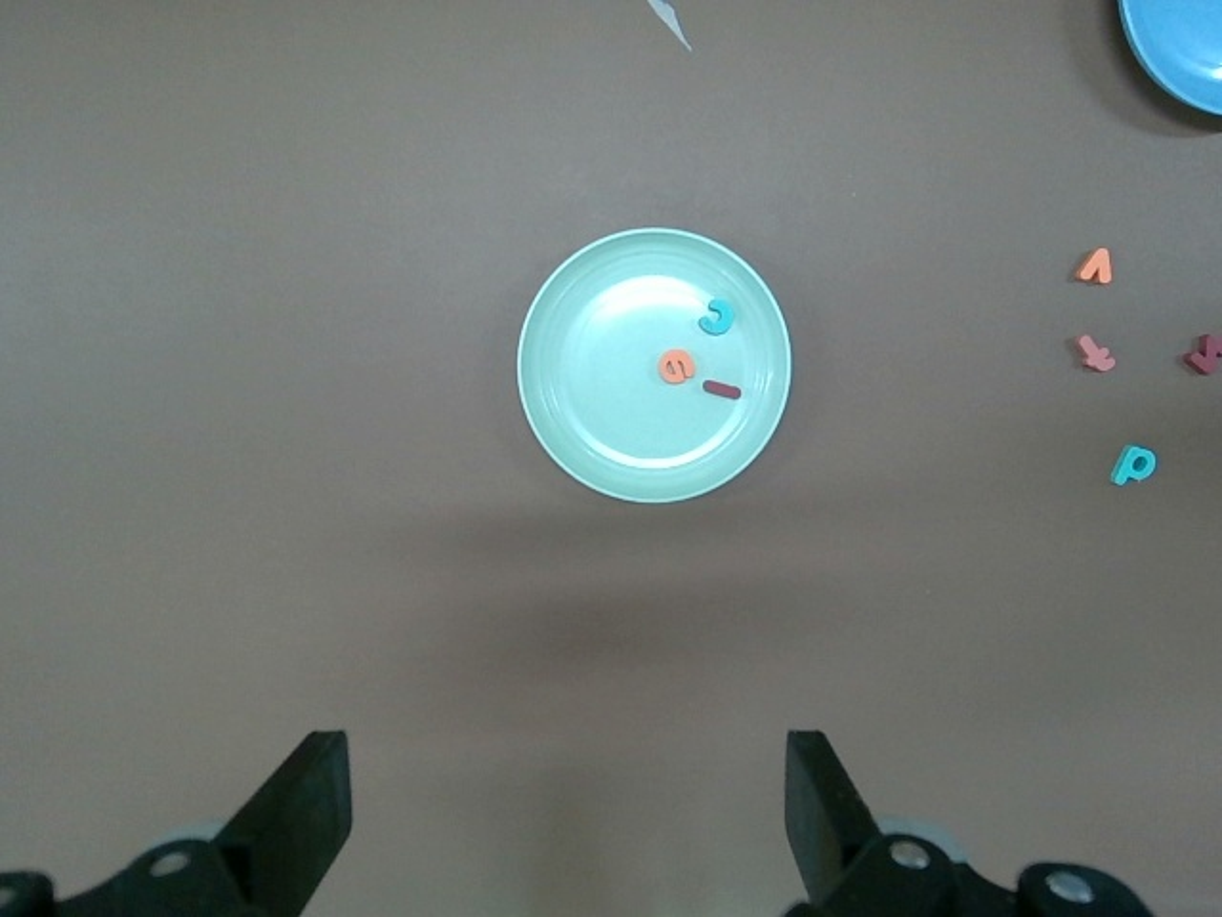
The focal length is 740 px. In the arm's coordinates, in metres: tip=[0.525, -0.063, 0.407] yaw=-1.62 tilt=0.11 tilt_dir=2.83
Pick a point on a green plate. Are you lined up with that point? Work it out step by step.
Green plate: at (642, 438)
Spot straight below the gripper: (618, 443)
Error right in the image ~ 0.018 m
Error up in the image ~ 0.004 m
Image right, in the arm's axes = (cos(yaw), sin(yaw)) = (cos(-1.62), sin(-1.62)) = (-0.049, -0.999)
Image up, in the arm's axes = (-sin(yaw), cos(yaw)) = (0.999, -0.049)
Move = error right * image right + error up * image up = 0.018 * (-0.049, -0.999) + 0.004 * (0.999, -0.049) = (0.003, -0.018) m
Target = tip + move = (0.525, -0.063) + (0.003, -0.018) = (0.528, -0.081) m
Distance to move = sqrt(0.003**2 + (-0.018)**2) = 0.018 m
Lined up (within 0.02 m)? 0.018 < 0.02, so yes
